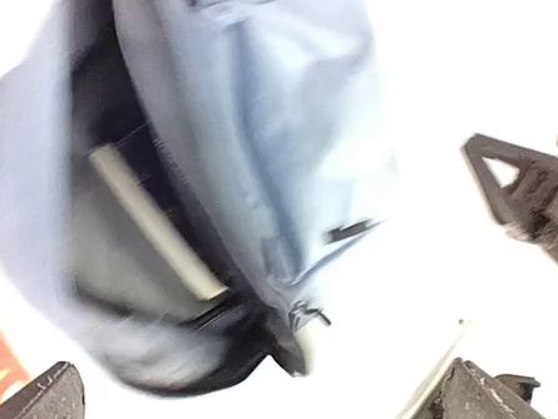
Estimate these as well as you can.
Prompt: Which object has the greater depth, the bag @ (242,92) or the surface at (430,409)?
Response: The surface at (430,409).

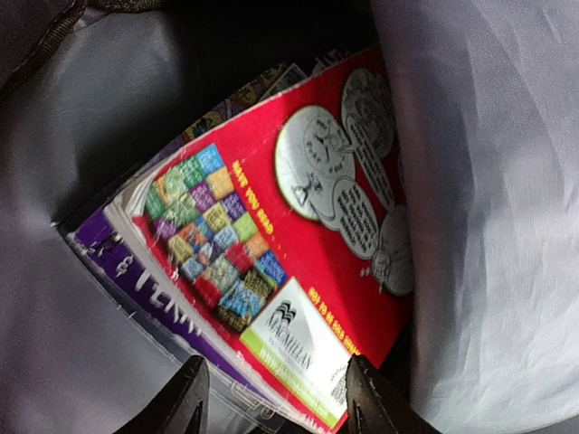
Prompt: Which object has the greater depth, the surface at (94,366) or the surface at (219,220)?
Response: The surface at (94,366).

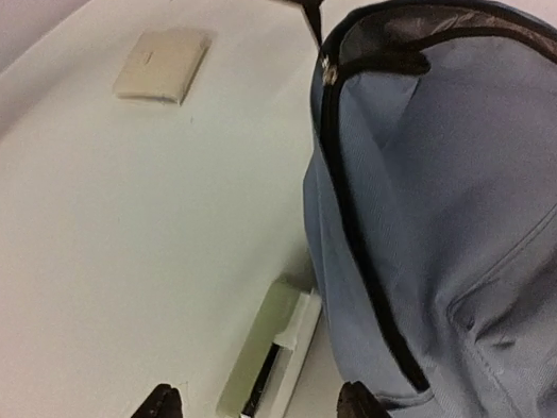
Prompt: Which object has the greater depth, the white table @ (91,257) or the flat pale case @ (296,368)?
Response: The white table.

